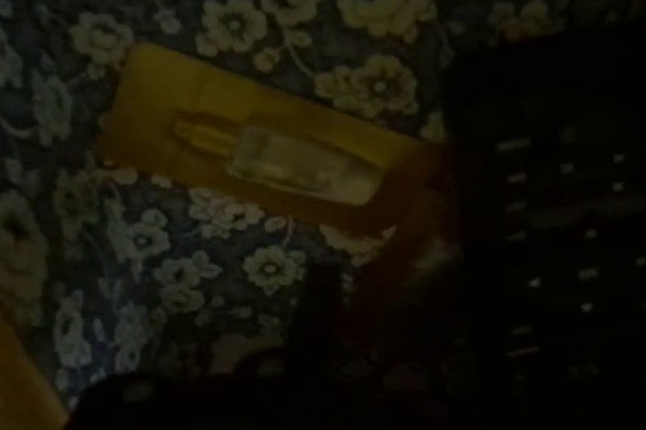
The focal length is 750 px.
Length of the yellow card in cm?
=> 6.9
Report the depth value at the remote control. Measure in cm.
=> 15.9
